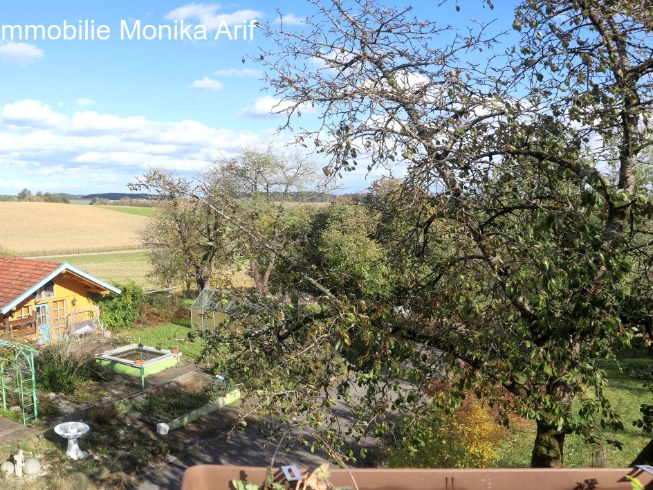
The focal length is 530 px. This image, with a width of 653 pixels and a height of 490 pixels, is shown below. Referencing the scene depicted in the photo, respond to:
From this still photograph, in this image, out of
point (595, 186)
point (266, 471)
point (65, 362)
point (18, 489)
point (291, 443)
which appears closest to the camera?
point (266, 471)

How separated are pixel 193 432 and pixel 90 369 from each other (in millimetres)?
5782

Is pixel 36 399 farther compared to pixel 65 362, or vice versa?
pixel 65 362

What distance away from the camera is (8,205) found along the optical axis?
7208 centimetres

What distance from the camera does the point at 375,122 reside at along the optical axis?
5.10 m

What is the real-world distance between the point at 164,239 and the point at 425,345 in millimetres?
24846

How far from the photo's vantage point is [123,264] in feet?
161

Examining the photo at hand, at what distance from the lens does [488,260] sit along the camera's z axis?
15.7 feet

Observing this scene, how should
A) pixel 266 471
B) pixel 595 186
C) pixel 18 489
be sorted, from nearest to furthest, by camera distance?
1. pixel 266 471
2. pixel 595 186
3. pixel 18 489

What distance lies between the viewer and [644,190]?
233 inches

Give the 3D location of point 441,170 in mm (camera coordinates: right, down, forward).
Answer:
(1065, -688, 4896)

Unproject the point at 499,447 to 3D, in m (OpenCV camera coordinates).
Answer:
(4.00, 4.70, 12.29)

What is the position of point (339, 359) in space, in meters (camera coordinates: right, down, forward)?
(0.11, 1.00, 4.63)

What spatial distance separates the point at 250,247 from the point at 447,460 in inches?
212

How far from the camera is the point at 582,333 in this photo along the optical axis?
509 centimetres

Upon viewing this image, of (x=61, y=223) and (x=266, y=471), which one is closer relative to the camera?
(x=266, y=471)

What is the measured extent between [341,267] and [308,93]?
17.4m

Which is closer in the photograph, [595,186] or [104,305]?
[595,186]

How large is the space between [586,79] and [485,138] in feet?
4.18

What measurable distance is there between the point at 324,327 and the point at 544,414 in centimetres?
213

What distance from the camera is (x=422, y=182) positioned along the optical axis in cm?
498

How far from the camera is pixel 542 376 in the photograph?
482 centimetres

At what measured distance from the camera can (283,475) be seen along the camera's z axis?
2.41 meters
